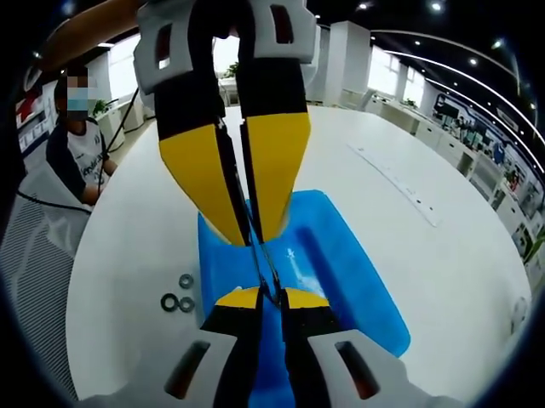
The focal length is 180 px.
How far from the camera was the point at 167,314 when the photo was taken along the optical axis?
0.122m

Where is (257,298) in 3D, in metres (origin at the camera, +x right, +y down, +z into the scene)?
(-0.009, 0.050, 0.089)

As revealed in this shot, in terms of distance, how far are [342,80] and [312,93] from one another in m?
0.853

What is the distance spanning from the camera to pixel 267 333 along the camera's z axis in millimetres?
121

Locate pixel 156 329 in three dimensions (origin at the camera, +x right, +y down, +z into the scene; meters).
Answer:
(-0.107, 0.111, 0.109)

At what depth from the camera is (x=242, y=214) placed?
6.8cm

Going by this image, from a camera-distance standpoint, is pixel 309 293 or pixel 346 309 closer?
pixel 309 293

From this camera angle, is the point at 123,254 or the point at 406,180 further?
the point at 406,180

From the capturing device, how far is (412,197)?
269 millimetres

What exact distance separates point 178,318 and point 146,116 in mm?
4908

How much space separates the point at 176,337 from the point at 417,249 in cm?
30.0

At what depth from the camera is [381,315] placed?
9.7cm

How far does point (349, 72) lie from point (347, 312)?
14.807 ft

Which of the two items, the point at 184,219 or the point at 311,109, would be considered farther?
the point at 311,109

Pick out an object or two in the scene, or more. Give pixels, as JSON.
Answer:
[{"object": "seated person", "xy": [81, 144]}]

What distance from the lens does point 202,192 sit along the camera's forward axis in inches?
2.25

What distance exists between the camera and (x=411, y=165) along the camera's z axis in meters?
0.378

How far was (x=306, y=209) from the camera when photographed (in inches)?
7.25
